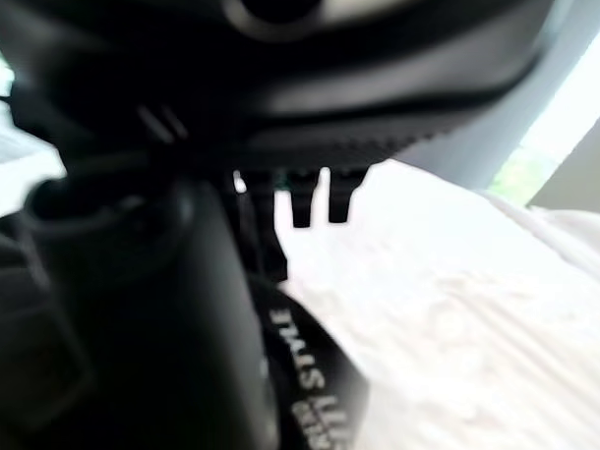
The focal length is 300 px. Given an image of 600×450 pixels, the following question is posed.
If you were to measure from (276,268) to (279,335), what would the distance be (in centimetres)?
3.6

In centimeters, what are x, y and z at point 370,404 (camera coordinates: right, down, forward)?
(5.0, 12.8, 20.8)

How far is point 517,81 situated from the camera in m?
0.056

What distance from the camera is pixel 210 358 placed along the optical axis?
67 millimetres

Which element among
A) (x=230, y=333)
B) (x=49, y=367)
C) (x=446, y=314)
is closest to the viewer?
(x=230, y=333)

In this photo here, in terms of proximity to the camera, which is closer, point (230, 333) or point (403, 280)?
point (230, 333)

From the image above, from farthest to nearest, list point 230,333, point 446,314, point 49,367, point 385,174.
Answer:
point 385,174
point 446,314
point 49,367
point 230,333

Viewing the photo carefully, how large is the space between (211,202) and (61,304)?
0.034 m

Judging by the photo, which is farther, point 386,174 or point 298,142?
point 386,174

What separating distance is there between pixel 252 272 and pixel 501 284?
1.559ft

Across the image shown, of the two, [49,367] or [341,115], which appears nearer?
[341,115]

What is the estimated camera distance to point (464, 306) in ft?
1.215

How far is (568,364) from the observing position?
13.45 inches

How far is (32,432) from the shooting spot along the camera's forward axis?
9.7 centimetres

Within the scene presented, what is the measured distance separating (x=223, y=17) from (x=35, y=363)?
142mm

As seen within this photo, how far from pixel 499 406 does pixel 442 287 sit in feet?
0.523

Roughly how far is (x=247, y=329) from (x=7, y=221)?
0.228 m

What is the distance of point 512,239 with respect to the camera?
2.390ft

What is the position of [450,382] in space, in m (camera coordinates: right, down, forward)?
(0.131, 0.137, 0.253)

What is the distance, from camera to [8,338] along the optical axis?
122mm

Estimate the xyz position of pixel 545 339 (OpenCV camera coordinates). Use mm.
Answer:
(312, 146, 372)

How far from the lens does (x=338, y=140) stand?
67mm

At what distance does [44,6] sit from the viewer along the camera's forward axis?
0.143 ft
